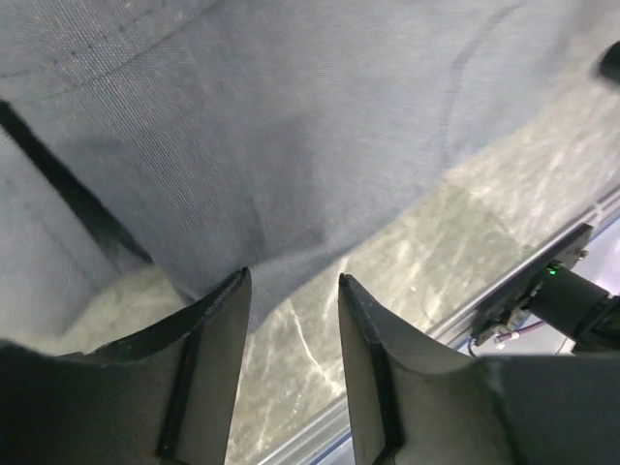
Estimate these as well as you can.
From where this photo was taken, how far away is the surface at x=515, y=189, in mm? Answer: around 296 mm
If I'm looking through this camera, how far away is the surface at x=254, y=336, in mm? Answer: around 202 mm
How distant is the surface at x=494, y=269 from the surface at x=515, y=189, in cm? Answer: around 9.3 cm
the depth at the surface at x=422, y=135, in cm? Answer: around 18.7 cm
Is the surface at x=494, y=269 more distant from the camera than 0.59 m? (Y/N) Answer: N
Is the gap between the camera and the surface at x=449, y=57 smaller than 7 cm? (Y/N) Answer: N
